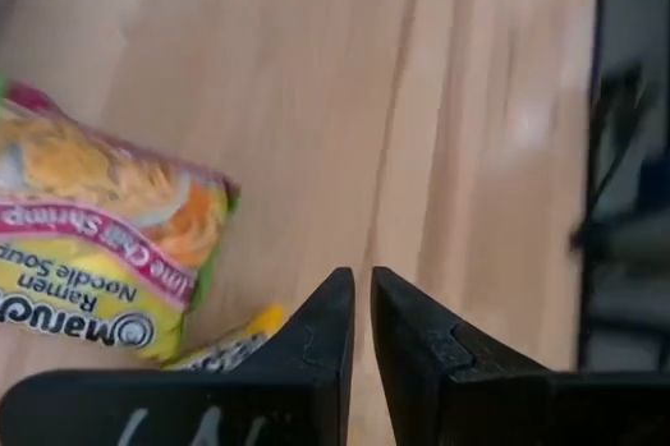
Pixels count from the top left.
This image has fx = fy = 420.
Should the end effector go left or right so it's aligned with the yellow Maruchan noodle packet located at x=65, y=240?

left

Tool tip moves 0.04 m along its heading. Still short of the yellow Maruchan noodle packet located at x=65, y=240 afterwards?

Yes.

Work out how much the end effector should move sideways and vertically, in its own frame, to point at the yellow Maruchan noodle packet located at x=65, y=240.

0.139 m to the left, 0.023 m down.

